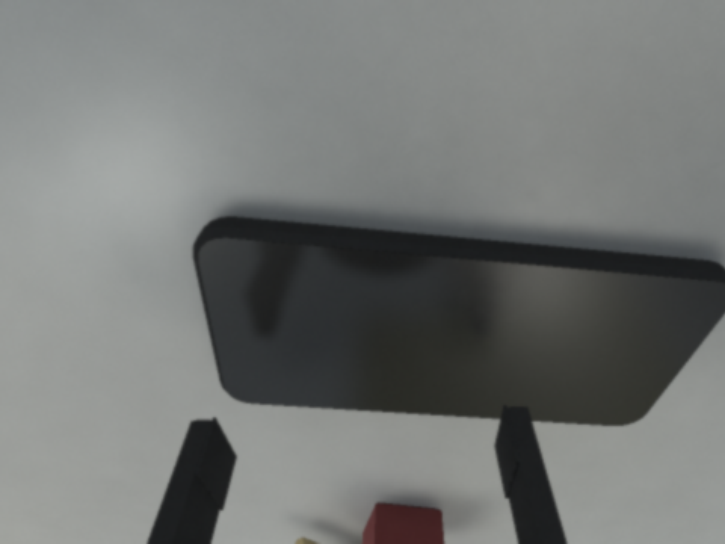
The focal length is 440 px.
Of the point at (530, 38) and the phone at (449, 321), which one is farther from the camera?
The phone at (449, 321)
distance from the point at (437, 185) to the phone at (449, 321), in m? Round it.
0.04 m
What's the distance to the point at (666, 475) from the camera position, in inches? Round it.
7 in
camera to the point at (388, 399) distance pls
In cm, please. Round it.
14 cm
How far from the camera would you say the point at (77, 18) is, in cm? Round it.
9 cm
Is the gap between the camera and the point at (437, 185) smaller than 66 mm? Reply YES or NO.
NO
